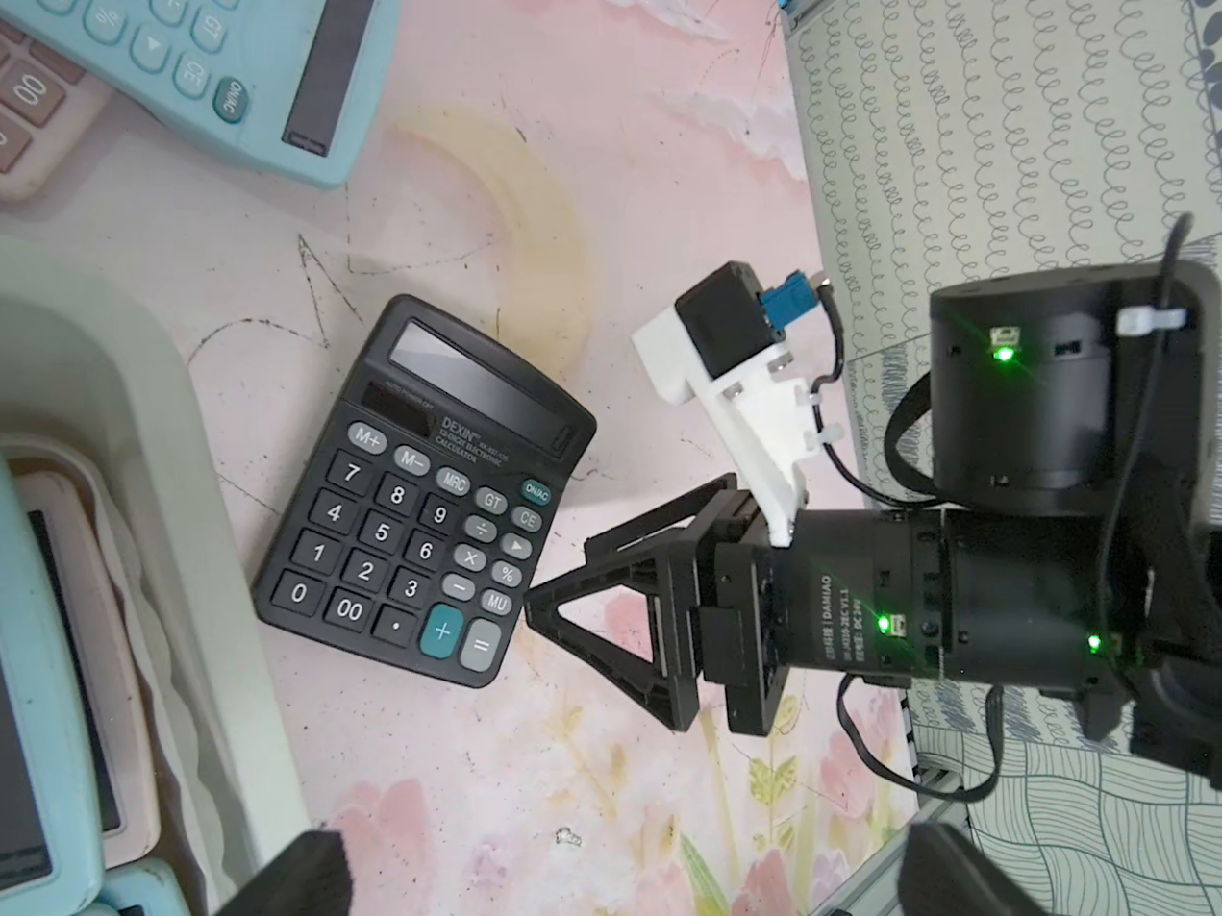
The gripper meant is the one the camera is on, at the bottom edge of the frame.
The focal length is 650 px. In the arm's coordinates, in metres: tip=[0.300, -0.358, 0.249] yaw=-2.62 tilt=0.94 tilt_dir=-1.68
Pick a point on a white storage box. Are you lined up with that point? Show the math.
White storage box: at (16, 296)
Where the gripper would land if it went straight down: (276, 737)
Gap right in the image ≈ -0.086 m
Gap up in the image ≈ 0.092 m
Image right, in the arm's axes = (cos(yaw), sin(yaw)) = (cos(-2.62), sin(-2.62)) = (-0.867, -0.498)
Image up, in the arm's axes = (-sin(yaw), cos(yaw)) = (0.498, -0.867)
Move = gap right * image right + gap up * image up = -0.086 * (-0.867, -0.498) + 0.092 * (0.498, -0.867) = (0.120, -0.037) m
Goal = tip + move = (0.300, -0.358) + (0.120, -0.037) = (0.420, -0.395) m
Distance to move = sqrt(0.120^2 + (-0.037)^2) = 0.126 m
Lined up (within 0.02 m)? 0.126 >= 0.02, so no
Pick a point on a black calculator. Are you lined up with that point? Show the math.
Black calculator: at (424, 496)
Where the gripper would land if it went straight down: (276, 737)
Gap right in the image ≈ 0.047 m
Gap up in the image ≈ 0.100 m
Image right, in the arm's axes = (cos(yaw), sin(yaw)) = (cos(-2.62), sin(-2.62)) = (-0.867, -0.498)
Image up, in the arm's axes = (-sin(yaw), cos(yaw)) = (0.498, -0.867)
Move = gap right * image right + gap up * image up = 0.047 * (-0.867, -0.498) + 0.100 * (0.498, -0.867) = (0.009, -0.110) m
Goal = tip + move = (0.300, -0.358) + (0.009, -0.110) = (0.309, -0.468) m
Distance to move = sqrt(0.009^2 + (-0.110)^2) = 0.110 m
Lined up (within 0.02 m)? 0.110 >= 0.02, so no
